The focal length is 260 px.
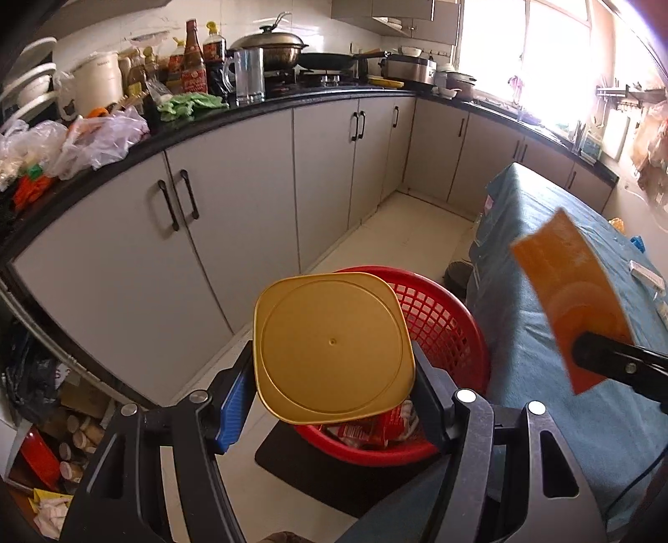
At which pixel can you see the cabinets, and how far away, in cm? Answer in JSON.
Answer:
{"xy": [234, 234], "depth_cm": 67.7}

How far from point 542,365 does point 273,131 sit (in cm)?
73.2

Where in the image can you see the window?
(555,63)

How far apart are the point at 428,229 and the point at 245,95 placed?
4.153 ft

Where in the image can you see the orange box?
(572,300)

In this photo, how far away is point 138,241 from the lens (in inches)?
16.68

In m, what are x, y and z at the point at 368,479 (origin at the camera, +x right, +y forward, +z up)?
(0.050, 0.272, -0.278)

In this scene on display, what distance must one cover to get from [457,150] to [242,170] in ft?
4.564

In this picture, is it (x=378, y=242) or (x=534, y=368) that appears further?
(x=378, y=242)

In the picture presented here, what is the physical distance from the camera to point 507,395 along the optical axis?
12.2 cm

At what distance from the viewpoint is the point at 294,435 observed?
0.315m

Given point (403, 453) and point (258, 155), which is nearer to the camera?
point (403, 453)

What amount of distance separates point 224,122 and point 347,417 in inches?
23.95

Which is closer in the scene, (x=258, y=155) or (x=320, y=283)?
(x=320, y=283)

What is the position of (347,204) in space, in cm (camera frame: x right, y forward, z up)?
(7.4, 119.9, 35.0)

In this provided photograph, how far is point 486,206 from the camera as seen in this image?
688mm

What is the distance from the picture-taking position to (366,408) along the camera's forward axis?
0.085 m

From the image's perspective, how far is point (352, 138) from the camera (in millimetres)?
944

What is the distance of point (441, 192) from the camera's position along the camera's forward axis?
5.290 ft

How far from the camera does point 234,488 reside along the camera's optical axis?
21.90 inches
